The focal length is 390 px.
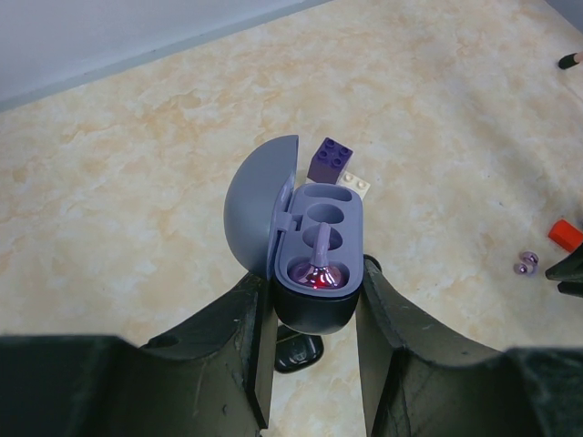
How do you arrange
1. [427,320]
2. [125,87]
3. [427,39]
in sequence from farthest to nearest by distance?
[427,39] > [125,87] > [427,320]

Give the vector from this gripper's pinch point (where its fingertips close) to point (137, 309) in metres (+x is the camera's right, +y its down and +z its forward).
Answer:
(-0.159, 0.070, 0.242)

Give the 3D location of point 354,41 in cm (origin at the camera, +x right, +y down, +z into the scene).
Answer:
(9.4, -26.2, 57.5)

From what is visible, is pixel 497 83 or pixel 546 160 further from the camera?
pixel 497 83

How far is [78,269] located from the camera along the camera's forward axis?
40.3 cm

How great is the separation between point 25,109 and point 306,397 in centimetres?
45.3

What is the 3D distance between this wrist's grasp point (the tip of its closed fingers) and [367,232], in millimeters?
307

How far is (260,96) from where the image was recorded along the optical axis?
0.515 metres

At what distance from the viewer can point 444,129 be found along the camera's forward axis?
519 millimetres

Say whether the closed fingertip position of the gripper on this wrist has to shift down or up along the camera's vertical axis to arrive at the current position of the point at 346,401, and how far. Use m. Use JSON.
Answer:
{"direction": "down", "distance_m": 0.155}

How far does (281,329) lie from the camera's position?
373mm

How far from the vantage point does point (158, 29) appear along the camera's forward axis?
1.728 ft

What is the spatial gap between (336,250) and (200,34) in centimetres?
53.0

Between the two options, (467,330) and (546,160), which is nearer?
(467,330)

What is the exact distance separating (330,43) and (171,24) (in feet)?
0.718

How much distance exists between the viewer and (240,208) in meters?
0.115

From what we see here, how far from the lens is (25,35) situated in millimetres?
447

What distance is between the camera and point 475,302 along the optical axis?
42.1cm

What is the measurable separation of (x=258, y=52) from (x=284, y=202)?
47.9cm

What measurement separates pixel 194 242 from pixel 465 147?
1.201 ft

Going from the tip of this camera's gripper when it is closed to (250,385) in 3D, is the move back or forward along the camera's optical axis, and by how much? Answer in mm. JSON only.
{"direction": "back", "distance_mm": 56}

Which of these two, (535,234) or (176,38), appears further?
(176,38)

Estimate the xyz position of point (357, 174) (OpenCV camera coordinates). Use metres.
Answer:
(0.081, -0.054, 0.478)

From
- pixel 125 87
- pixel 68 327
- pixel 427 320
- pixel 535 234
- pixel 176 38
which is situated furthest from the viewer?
pixel 176 38

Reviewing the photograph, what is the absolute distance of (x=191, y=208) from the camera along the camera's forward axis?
440 mm

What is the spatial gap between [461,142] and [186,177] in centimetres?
35.5

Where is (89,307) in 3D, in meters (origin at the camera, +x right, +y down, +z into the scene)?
(-0.193, 0.085, 0.389)
